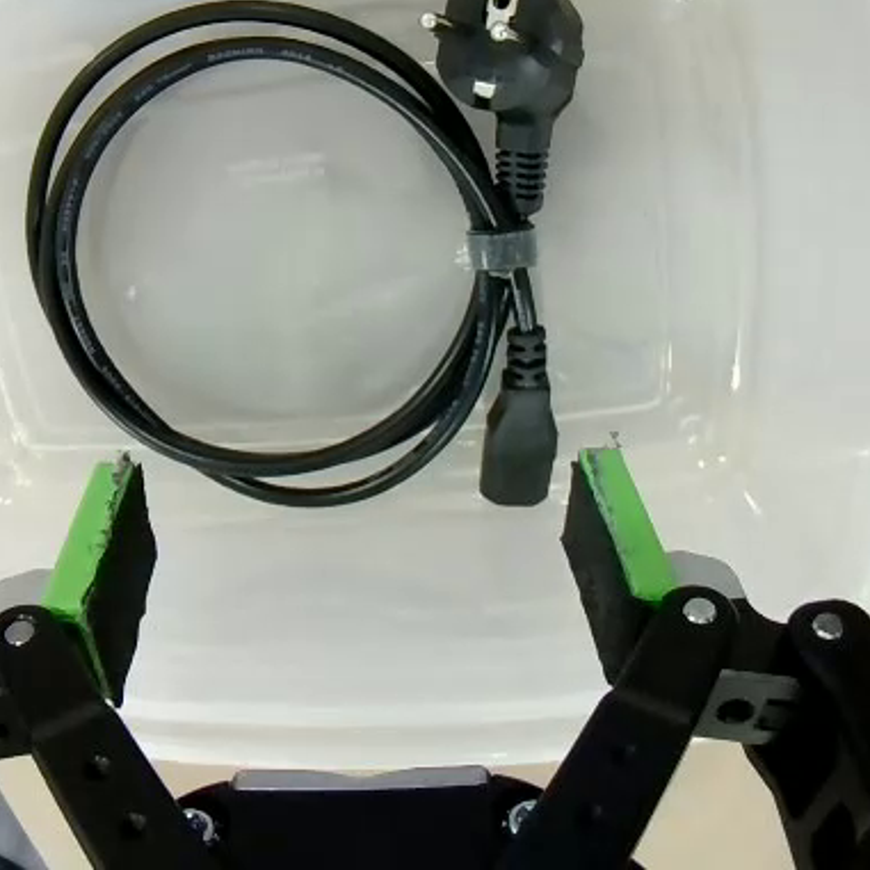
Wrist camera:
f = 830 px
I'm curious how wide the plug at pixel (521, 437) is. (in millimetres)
around 20 millimetres

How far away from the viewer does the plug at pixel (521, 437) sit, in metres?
around 0.25 metres

